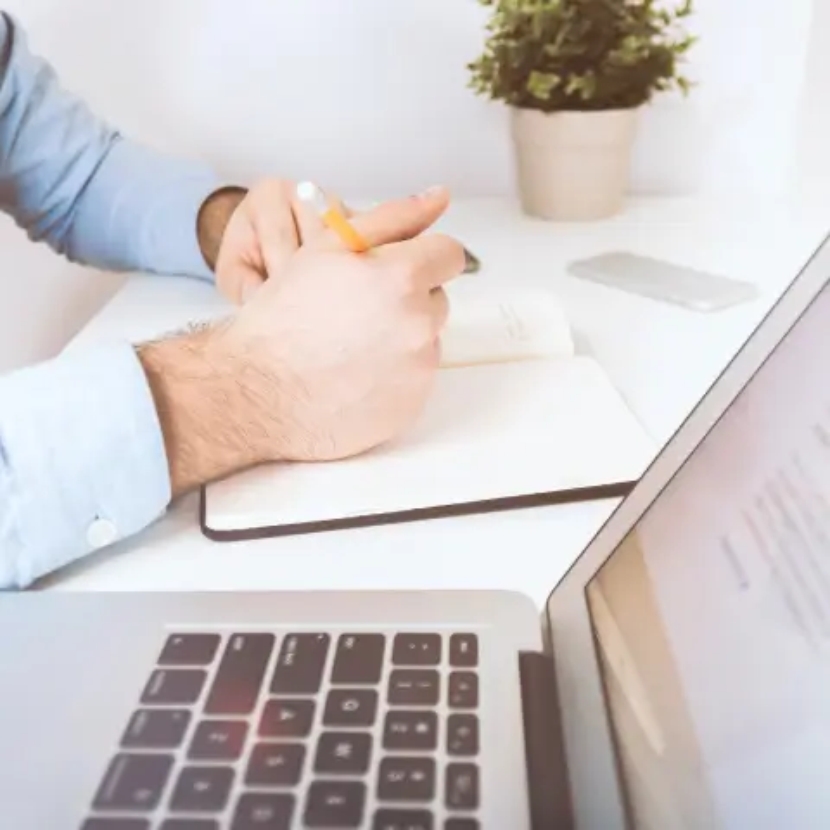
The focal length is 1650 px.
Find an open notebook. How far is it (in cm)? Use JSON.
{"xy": [459, 438], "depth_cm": 83.8}
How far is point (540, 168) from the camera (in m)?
1.254
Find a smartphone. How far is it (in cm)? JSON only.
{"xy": [664, 280], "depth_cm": 107.5}
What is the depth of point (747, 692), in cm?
59.7
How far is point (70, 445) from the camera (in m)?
0.776
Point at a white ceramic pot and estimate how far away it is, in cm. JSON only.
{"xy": [573, 161], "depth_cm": 123.8}
